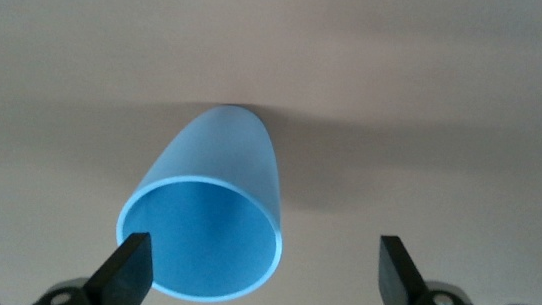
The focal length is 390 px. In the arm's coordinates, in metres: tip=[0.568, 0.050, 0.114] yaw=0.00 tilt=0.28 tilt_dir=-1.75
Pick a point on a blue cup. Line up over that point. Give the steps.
Blue cup: at (206, 202)
Spot straight below the gripper: (273, 212)
Error right in the image ≈ -0.051 m
Error up in the image ≈ -0.041 m (as if seen from straight overhead; perspective puts the point's pixel above the landing spot)
Image right, in the arm's axes = (cos(yaw), sin(yaw)) = (cos(0.00), sin(0.00)) = (1.000, 0.000)
Image up, in the arm's axes = (-sin(yaw), cos(yaw)) = (0.000, 1.000)
Move = error right × image right + error up × image up = -0.051 × (1.000, 0.000) + (-0.041) × (0.000, 1.000) = (-0.051, -0.041) m
Goal = tip + move = (0.568, 0.050) + (-0.051, -0.041) = (0.517, 0.009) m
Distance to move = √((-0.051)² + (-0.041)²) = 0.065 m
Lined up before moving (within 0.02 m)? 0.065 ≥ 0.02, so no
